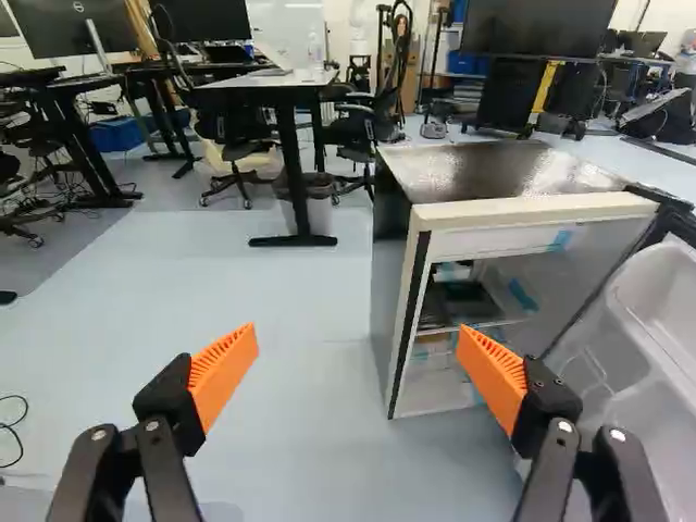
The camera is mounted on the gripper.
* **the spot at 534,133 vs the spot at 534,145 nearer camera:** spot at 534,145
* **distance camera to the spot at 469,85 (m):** 4.04
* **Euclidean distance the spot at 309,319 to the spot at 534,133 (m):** 4.22
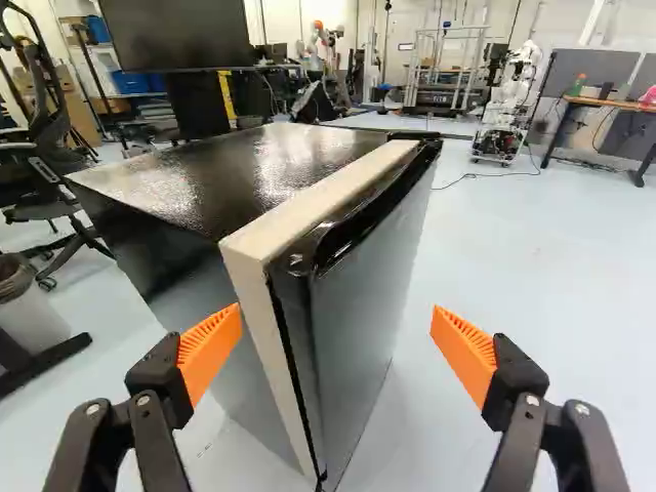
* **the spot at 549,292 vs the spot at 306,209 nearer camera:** spot at 306,209
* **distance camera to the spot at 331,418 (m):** 0.36
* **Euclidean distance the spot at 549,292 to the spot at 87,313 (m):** 2.25
